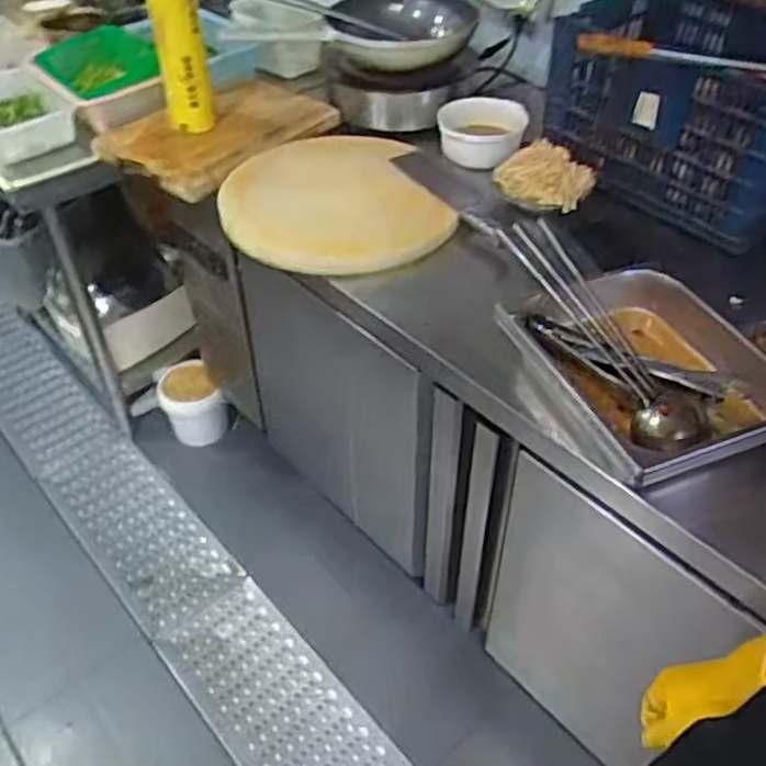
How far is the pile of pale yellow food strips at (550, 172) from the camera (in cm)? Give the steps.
Opposite edges: (509, 157), (576, 208)
True size ≈ 13.9 cm
Apparent size = √((576 − 509)² + (208 − 157)²) = 84 px
Focal length ≈ 760 px
Distance from the camera = focal length × true size / apparent size = 760 × 13.9 / 84 = 125.8 cm
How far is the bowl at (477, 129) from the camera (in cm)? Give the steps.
Opposite edges: (436, 122), (529, 122)
True size ≈ 17.1 cm
Apparent size = 529 − 436 = 93 px
Distance from the camera = focal length × true size / apparent size = 760 × 17.1 / 93 = 139.7 cm
